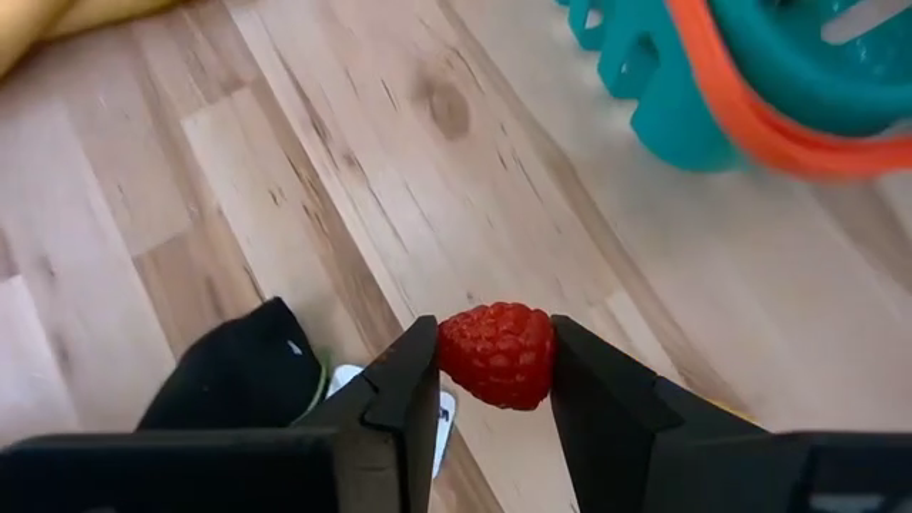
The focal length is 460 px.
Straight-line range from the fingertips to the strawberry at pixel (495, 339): 0.013 m.
